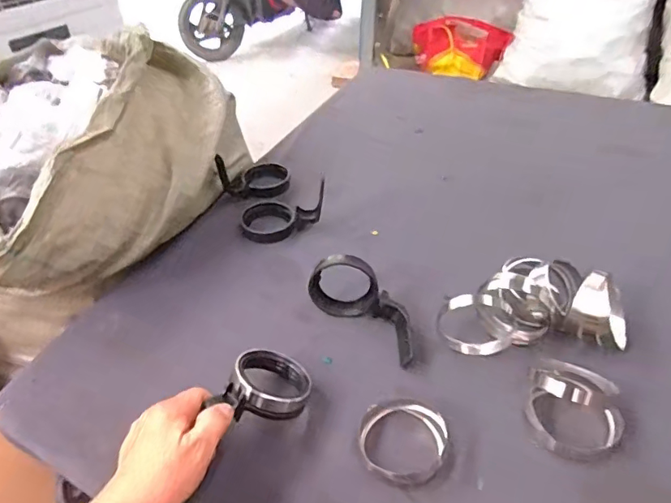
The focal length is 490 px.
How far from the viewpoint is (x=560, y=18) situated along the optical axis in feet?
6.34

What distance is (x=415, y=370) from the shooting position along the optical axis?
0.47 metres

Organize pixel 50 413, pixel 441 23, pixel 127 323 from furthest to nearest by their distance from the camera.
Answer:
pixel 441 23, pixel 127 323, pixel 50 413

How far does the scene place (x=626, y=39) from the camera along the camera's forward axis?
186.7 cm

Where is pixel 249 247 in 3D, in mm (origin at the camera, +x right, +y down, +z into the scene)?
(-109, -6, 609)

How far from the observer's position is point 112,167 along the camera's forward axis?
506 mm

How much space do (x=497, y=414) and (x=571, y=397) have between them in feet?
0.20

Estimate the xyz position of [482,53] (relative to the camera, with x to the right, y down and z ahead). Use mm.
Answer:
(634, -860, 2182)

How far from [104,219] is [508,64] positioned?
1.98 m

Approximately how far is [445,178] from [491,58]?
167.6 centimetres

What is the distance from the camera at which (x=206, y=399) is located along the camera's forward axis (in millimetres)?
387

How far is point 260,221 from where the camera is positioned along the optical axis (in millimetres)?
629

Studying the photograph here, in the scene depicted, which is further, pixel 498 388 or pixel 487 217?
pixel 487 217

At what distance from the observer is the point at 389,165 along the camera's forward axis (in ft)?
2.57

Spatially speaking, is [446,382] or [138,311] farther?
[138,311]

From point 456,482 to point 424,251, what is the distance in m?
0.29

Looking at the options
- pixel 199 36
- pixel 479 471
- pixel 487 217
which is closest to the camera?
pixel 479 471

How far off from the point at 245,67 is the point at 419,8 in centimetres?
86.8

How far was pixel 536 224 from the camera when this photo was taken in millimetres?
650

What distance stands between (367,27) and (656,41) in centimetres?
105.3

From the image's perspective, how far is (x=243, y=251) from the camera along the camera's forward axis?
1.979 ft

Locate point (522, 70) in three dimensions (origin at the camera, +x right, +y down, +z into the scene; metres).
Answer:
(0.754, -0.739, 2.056)

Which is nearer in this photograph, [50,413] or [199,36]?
[50,413]
